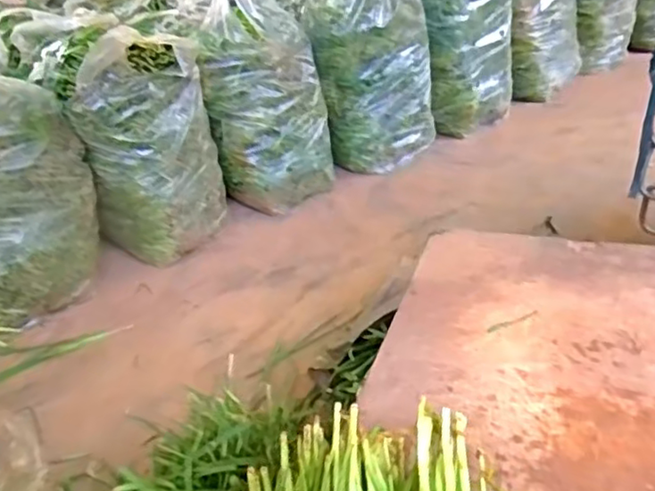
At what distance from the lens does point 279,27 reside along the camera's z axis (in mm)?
1532

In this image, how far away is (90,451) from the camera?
1007 mm

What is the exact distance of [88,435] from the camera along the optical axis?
3.399 ft

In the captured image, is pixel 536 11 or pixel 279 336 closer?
pixel 279 336

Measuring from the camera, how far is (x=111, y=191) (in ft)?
4.358

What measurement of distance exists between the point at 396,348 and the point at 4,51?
139.6 centimetres

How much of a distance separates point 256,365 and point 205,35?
75.0 centimetres

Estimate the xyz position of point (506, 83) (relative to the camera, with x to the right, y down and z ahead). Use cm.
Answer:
(53.0, -48.2, 186.9)

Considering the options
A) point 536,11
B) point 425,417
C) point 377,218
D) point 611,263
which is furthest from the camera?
point 536,11

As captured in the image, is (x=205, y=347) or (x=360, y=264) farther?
(x=360, y=264)

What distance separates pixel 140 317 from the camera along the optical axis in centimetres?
131.1

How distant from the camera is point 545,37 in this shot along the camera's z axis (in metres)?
1.947

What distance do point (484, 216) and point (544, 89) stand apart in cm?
75.6

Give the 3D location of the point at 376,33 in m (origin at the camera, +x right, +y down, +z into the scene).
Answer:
(0.123, -0.539, 1.588)

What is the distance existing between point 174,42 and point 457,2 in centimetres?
81.3

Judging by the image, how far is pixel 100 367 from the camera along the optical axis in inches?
47.61

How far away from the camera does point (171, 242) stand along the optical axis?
4.609ft

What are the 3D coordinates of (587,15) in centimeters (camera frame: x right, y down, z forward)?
(84.8, -75.2, 206.1)

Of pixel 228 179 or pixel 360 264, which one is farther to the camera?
pixel 228 179

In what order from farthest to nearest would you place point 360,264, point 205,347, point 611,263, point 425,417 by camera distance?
point 360,264 → point 205,347 → point 611,263 → point 425,417

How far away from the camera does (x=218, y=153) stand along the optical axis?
1537 mm

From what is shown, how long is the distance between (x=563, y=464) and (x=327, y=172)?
1218mm

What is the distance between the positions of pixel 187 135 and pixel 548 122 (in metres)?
1.154
